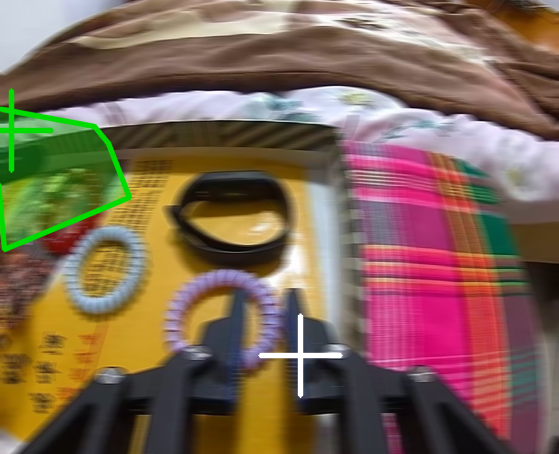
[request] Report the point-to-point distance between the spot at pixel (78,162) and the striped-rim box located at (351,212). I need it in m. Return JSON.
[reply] {"value_m": 0.216}
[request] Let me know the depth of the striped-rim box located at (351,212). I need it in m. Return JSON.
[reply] {"value_m": 0.128}
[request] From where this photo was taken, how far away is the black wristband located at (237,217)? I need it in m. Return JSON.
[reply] {"value_m": 0.162}
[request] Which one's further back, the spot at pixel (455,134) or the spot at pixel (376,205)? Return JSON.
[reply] {"value": "spot at pixel (455,134)"}
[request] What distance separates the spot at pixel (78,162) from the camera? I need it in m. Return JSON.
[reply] {"value_m": 0.191}
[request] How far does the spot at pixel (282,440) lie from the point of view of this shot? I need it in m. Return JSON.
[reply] {"value_m": 0.096}
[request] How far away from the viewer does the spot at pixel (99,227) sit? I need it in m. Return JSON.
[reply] {"value_m": 0.155}
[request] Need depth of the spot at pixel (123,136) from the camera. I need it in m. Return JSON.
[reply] {"value_m": 0.175}
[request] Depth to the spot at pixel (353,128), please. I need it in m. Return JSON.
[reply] {"value_m": 0.305}
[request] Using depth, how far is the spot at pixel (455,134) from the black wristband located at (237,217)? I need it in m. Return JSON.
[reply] {"value_m": 0.321}
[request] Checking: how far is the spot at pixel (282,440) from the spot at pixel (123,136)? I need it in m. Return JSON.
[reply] {"value_m": 0.209}
